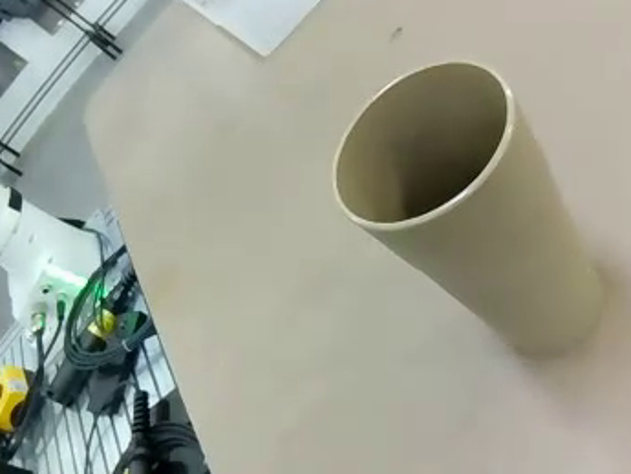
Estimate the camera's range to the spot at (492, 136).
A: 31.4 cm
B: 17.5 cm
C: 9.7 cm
A
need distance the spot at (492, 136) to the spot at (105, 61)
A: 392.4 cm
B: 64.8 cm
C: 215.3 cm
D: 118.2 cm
A
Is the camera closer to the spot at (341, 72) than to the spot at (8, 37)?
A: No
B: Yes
B
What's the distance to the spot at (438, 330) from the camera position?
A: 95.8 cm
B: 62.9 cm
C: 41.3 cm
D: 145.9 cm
C
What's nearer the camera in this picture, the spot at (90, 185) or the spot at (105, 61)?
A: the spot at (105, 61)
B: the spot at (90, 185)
B
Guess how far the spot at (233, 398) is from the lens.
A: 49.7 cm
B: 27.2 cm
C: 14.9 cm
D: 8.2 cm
A
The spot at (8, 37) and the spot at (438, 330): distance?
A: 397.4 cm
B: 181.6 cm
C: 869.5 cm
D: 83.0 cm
A
